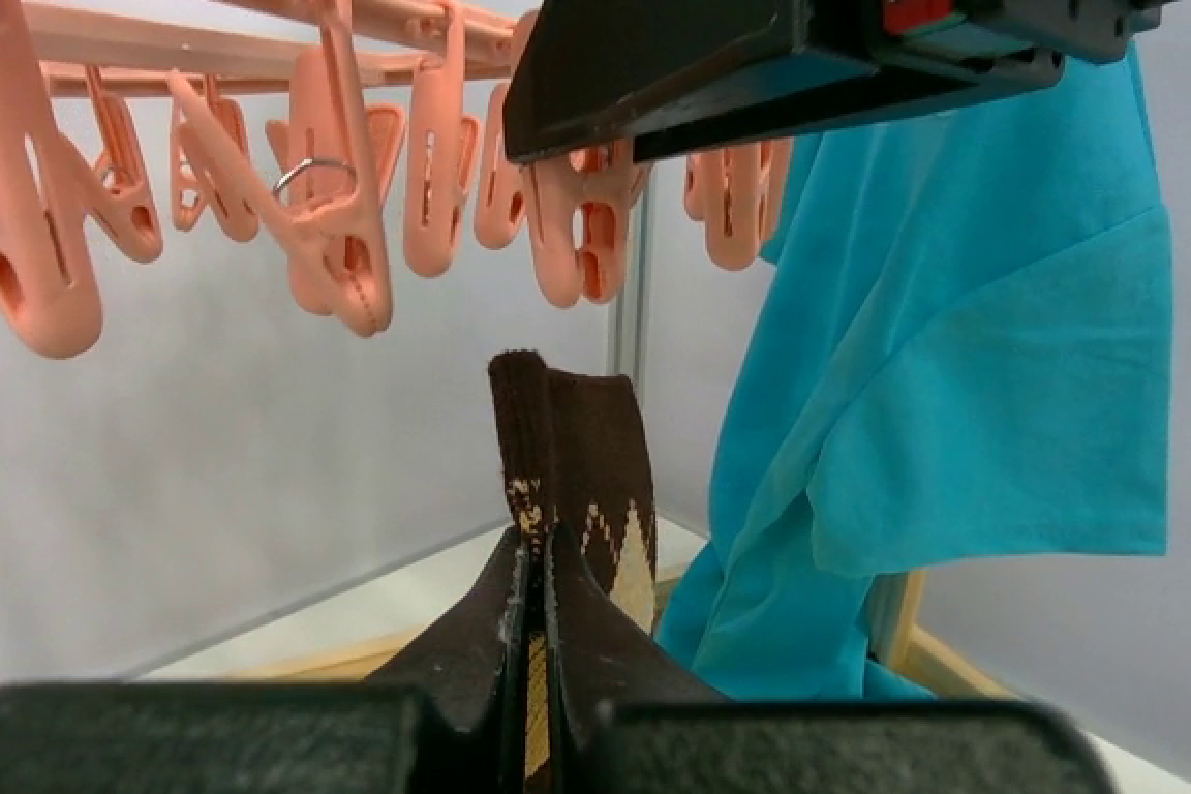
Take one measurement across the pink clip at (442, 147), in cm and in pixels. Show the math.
Actual size: about 7.6 cm
Edge pixels: (434, 276), (453, 0)
Size in the image = sqrt((453 - 434)^2 + (276 - 0)^2) = 277 px
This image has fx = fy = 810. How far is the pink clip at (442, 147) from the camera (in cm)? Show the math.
Distance from the camera = focal length * actual size / size in the image = 810 * 7.6 / 277 = 22.2 cm
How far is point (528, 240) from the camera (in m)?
0.736
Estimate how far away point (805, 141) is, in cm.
55.4
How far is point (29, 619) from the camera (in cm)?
55.5
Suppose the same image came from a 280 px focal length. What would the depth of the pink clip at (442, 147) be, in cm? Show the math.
Distance from the camera = focal length * actual size / size in the image = 280 * 7.6 / 277 = 7.7 cm
